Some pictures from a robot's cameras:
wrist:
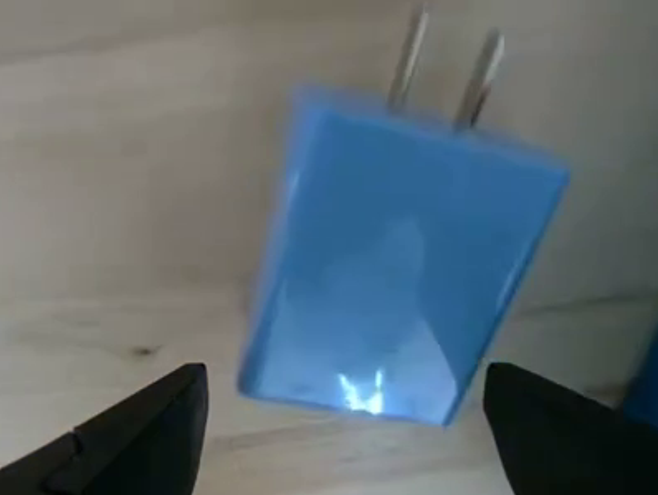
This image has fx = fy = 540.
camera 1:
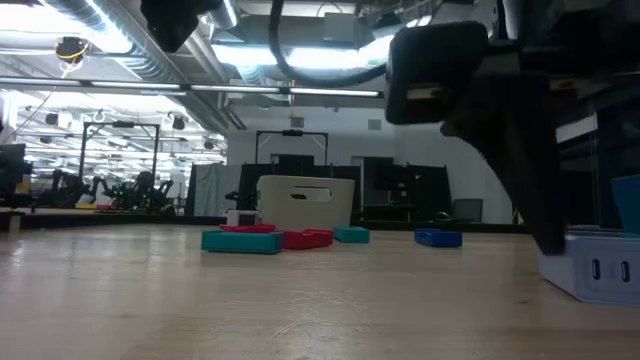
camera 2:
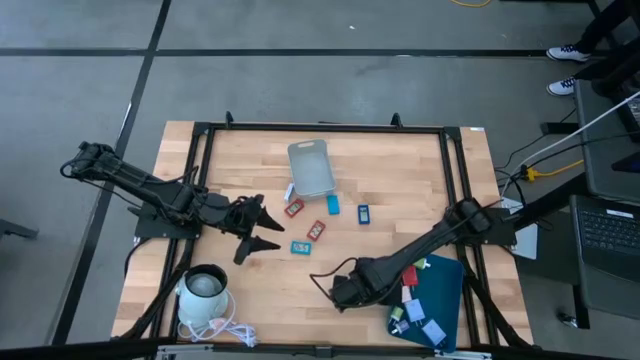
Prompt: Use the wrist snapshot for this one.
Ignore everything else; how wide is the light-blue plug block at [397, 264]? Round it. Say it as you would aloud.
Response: four centimetres

